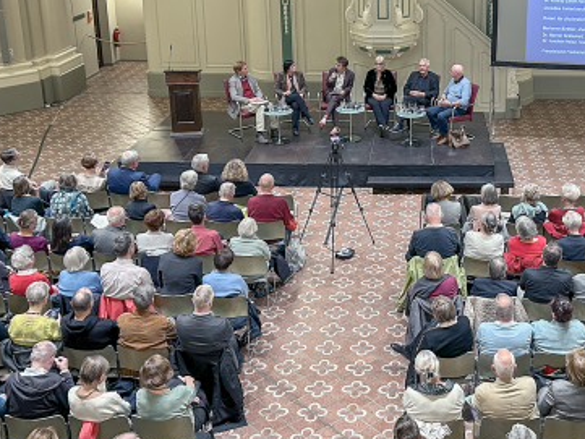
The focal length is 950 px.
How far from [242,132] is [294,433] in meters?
7.25

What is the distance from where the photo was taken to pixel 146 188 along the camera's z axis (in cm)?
1031

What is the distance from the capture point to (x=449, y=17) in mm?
15152

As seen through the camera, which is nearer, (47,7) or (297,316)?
(297,316)

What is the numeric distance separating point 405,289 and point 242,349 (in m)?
1.58

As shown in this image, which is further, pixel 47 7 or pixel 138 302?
pixel 47 7

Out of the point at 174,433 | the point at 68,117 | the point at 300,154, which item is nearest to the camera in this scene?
the point at 174,433

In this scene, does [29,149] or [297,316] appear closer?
[297,316]

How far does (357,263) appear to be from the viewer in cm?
1031

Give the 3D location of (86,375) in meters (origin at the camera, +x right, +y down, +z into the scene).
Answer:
(-1.30, 0.99, 6.21)

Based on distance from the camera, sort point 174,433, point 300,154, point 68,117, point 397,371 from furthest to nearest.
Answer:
point 68,117, point 300,154, point 397,371, point 174,433

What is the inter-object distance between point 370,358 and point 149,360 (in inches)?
103

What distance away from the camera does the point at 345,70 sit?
13.4m

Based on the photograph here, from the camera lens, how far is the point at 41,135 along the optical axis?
15320mm

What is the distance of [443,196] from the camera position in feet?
30.3

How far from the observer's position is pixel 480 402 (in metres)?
6.15

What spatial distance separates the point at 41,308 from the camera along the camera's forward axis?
7199mm

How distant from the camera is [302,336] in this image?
8836mm

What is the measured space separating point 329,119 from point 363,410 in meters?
7.50

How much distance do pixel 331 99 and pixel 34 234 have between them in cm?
534

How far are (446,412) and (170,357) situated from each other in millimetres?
2270

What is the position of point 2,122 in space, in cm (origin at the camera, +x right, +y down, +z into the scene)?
(-477, -161, 1617)

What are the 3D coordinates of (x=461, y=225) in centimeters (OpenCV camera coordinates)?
(168, 7, 944)
